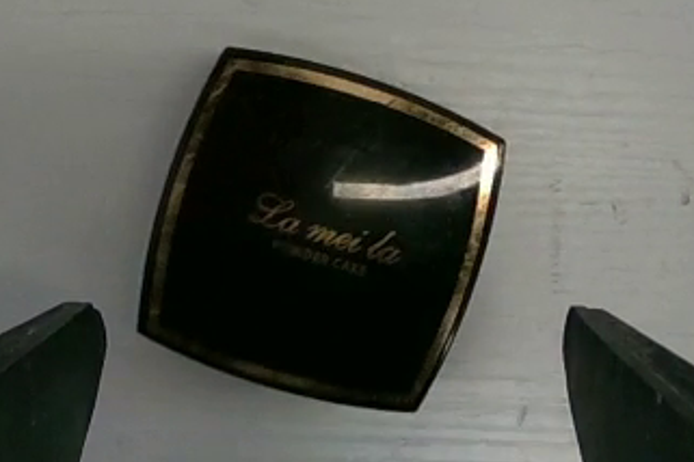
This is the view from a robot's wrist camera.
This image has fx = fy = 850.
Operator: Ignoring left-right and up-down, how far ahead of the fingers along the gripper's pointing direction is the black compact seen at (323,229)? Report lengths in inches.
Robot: 1.0
